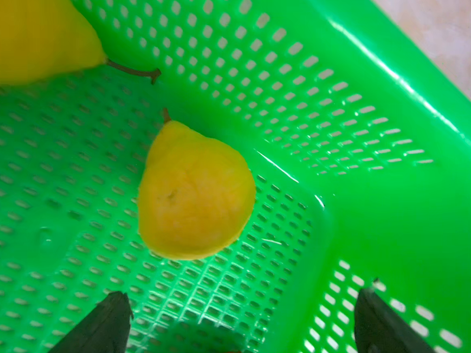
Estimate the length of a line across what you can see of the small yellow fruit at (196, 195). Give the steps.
True size ≈ 5.0 cm
Edge pixels: (142, 175), (250, 215)
Size in pixels = sqrt((250 - 142)^2 + (215 - 175)^2) = 115 px
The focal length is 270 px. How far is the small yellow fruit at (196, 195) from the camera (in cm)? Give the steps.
Distance = focal length * true size / size in pixels = 270 * 5.0 / 115 = 11.7 cm
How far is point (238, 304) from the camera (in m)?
0.171
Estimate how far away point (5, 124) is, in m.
0.133
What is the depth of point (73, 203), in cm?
14.2
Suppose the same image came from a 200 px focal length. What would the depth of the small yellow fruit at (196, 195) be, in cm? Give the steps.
Distance = focal length * true size / size in pixels = 200 * 5.0 / 115 = 8.7 cm
